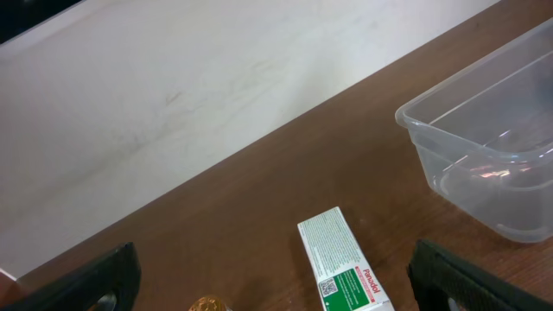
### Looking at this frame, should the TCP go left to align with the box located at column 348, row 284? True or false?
false

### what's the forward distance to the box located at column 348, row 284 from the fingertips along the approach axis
Something like 0.091 m.

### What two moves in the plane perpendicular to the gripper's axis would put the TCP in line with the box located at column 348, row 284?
Go 0.060 m right and 0.126 m down.

